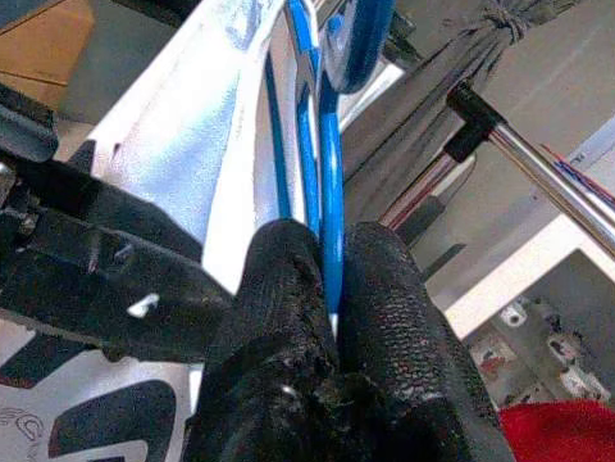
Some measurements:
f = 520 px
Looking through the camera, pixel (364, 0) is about 61 millimeters away.
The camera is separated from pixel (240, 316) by 67 millimeters.
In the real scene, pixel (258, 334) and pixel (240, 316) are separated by 5 millimeters, point to point.
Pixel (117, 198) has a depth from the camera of 155 millimeters.
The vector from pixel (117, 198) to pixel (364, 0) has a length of 115 millimeters.
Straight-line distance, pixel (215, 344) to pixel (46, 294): 77 millimeters.
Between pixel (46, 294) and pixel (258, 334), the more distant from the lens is pixel (46, 294).
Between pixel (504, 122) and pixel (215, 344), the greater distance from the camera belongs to pixel (504, 122).
